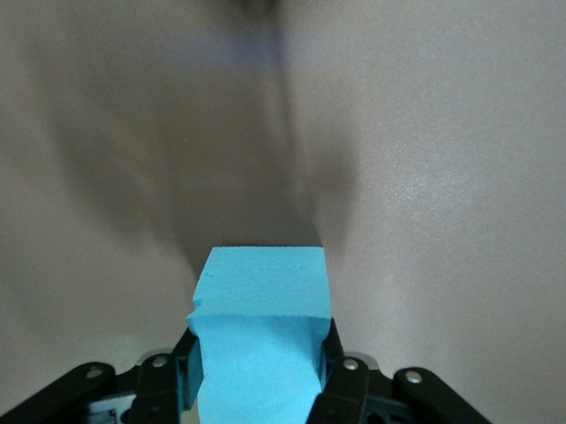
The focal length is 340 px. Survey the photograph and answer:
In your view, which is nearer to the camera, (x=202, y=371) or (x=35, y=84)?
(x=202, y=371)

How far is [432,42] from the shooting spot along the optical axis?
0.455ft

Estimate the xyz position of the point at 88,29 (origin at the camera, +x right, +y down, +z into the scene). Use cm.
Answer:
(-8.8, -8.4, 15.2)

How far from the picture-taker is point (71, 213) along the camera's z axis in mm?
189

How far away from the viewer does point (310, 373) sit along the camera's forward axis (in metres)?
0.132

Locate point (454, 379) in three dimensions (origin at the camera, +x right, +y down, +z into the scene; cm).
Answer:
(9.9, 9.6, 20.0)

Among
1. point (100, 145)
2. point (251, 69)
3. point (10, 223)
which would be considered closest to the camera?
point (251, 69)

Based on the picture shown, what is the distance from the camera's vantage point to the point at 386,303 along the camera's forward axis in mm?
186

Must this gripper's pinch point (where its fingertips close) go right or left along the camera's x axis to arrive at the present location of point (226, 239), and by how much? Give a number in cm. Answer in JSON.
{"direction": "left", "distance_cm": 2.1}

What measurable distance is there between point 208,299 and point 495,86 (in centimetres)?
14.8

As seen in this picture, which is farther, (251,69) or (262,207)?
(262,207)

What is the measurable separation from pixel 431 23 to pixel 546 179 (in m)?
0.087

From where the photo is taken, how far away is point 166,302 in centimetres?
20.4

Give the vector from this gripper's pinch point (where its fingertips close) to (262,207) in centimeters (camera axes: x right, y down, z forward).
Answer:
(-0.2, -6.7, 0.9)

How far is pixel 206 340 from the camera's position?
0.427ft

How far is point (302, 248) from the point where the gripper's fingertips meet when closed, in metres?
0.051

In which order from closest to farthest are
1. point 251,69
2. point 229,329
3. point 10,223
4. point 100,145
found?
point 229,329 < point 251,69 < point 100,145 < point 10,223

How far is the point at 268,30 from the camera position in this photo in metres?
0.144

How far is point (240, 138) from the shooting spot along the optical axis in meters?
0.162

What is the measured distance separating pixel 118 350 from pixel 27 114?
0.150 metres

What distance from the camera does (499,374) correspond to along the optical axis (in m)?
0.195

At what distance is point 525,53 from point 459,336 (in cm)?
14.3

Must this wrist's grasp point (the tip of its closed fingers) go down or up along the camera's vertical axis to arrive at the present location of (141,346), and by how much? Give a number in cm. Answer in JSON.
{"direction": "down", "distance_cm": 2.2}

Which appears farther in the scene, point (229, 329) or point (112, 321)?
point (112, 321)

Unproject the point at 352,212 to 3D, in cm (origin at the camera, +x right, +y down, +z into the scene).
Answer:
(3.3, -0.2, 16.9)

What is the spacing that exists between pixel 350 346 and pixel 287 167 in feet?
0.368

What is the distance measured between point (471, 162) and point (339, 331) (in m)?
0.114
